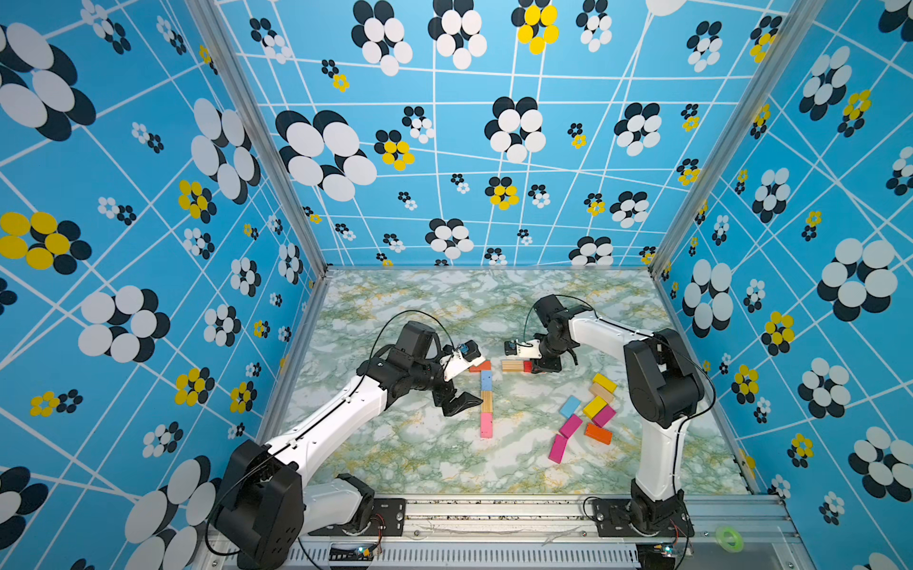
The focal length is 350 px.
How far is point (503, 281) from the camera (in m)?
1.194
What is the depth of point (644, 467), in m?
0.638
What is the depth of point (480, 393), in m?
0.925
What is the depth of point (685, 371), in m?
0.544
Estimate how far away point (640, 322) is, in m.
1.076
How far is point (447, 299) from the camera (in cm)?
114.8
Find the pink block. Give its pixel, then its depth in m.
(486, 419), 0.885 m
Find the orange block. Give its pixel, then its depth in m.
(591, 430), 0.879 m
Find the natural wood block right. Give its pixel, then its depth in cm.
(596, 390), 93.3 cm
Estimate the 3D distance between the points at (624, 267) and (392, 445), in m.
0.967
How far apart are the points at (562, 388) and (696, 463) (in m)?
0.341
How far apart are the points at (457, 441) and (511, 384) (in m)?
0.210
